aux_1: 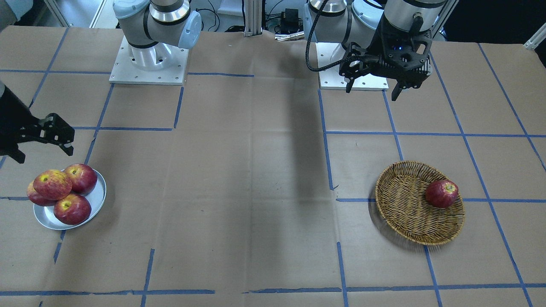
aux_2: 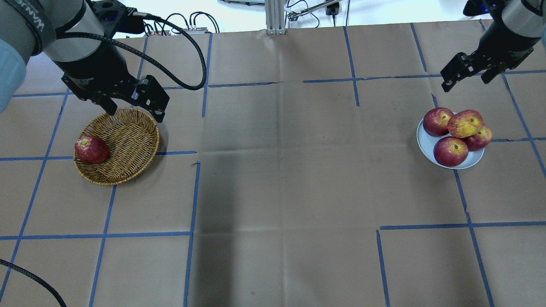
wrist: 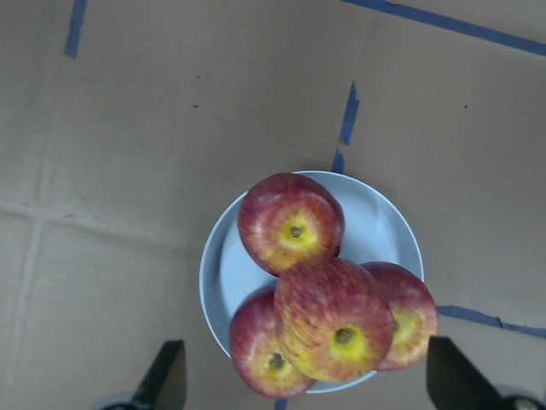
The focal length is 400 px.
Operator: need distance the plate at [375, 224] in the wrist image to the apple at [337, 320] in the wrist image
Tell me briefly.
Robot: Best guess: 13.3 cm.
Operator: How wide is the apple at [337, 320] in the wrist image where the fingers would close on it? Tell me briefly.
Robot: It's about 7.3 cm across.
